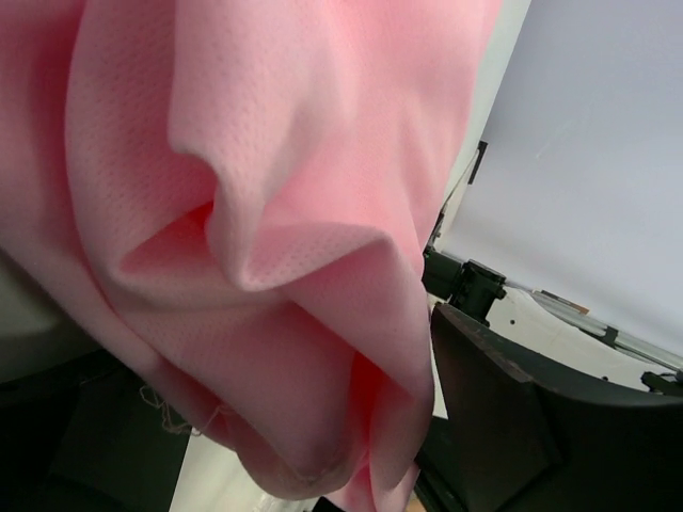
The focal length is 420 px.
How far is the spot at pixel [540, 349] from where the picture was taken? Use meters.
0.485
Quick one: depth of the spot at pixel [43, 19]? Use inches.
2.4
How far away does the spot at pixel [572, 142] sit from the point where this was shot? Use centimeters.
70.4
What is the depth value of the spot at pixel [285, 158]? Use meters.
0.076
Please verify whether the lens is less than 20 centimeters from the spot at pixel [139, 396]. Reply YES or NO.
YES.
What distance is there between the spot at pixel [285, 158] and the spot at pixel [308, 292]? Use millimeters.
28
